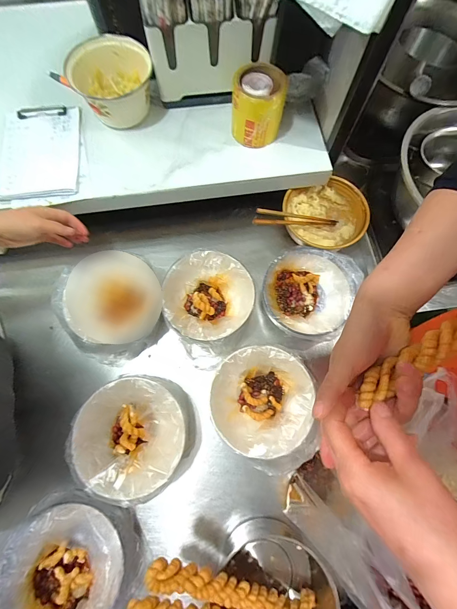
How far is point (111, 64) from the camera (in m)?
0.553
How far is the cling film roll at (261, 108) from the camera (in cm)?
56.6
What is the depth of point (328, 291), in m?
0.555
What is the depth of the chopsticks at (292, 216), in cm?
61.5
